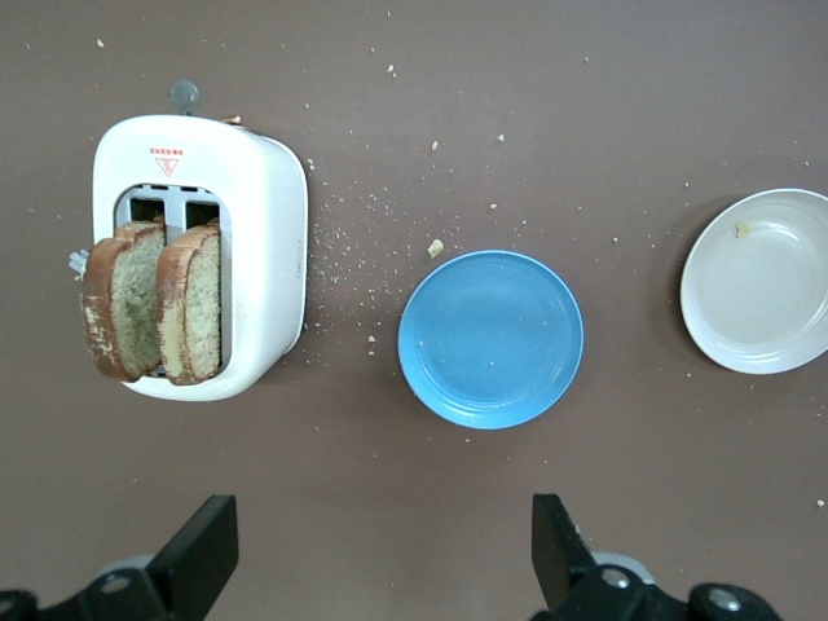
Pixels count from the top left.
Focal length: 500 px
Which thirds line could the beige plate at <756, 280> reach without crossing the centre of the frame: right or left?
right

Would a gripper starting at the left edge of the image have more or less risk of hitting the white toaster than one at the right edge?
more

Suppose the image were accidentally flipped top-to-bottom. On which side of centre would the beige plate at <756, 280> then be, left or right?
right

